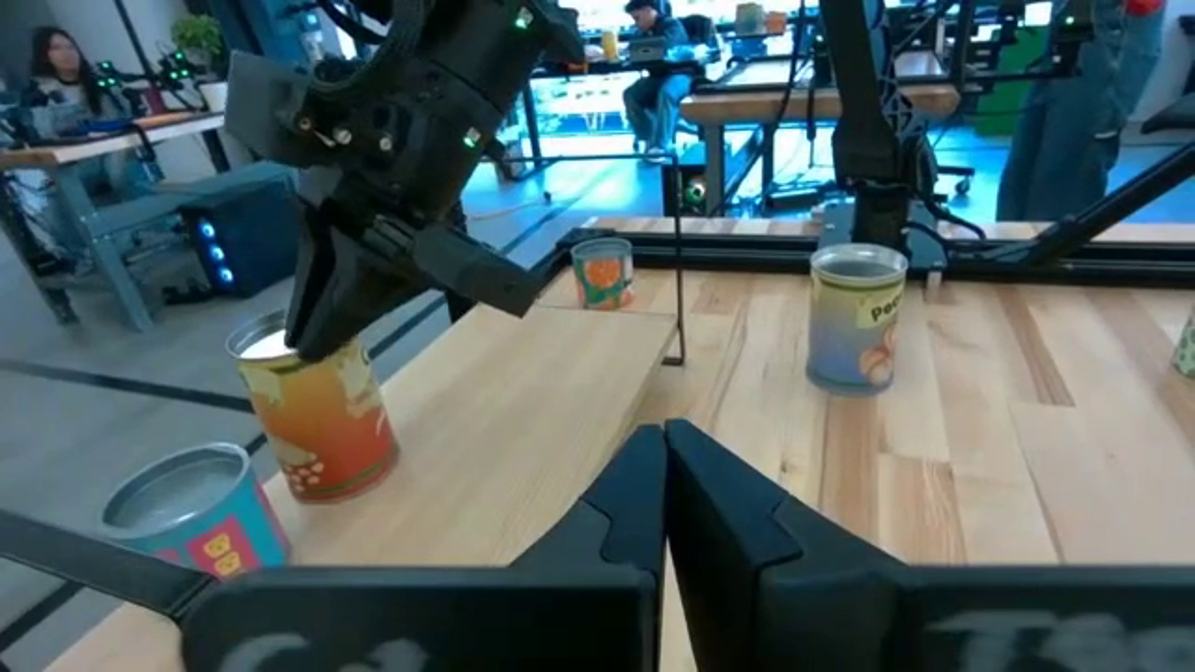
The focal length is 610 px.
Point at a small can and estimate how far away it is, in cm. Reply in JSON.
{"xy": [318, 398], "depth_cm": 33.1}
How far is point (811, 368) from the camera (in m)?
0.489
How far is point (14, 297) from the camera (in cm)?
337.6
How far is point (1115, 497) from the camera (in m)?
0.355
